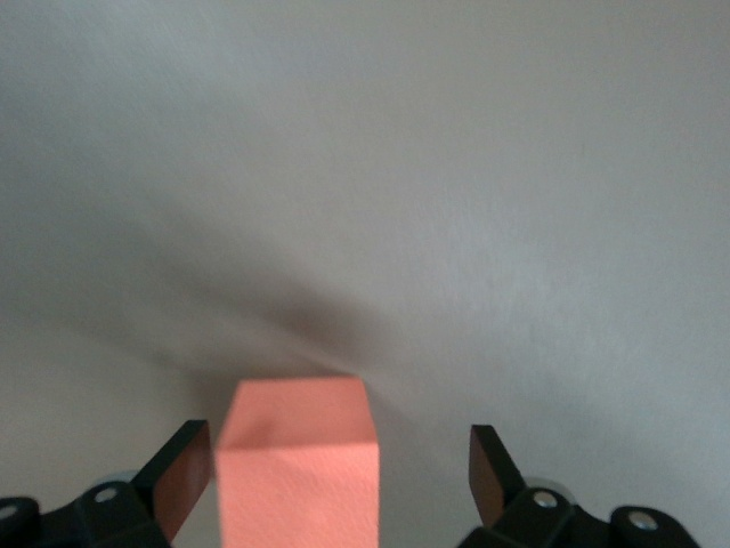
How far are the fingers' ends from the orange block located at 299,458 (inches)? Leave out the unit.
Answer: 0.6
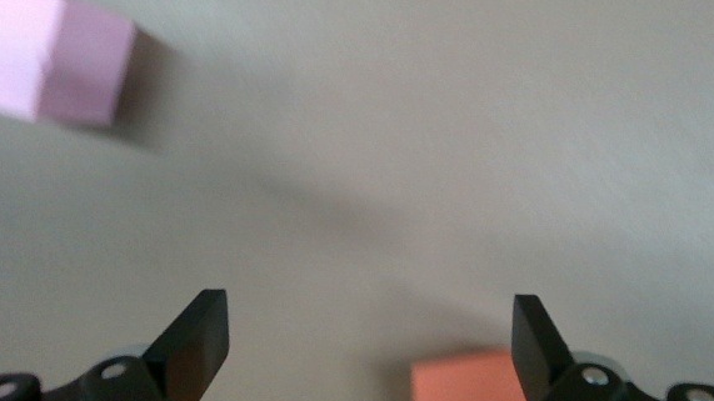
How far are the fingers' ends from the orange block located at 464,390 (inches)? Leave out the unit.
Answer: 4.9
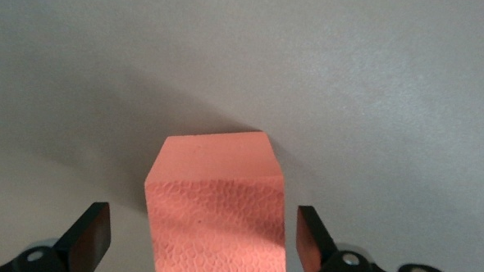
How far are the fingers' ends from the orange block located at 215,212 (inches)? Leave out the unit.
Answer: 1.4
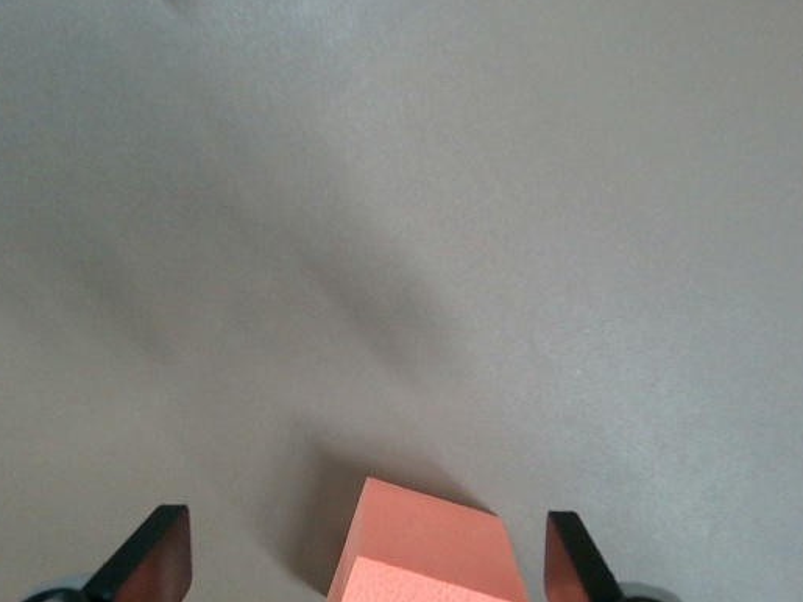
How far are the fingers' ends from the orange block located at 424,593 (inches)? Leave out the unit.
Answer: 1.7
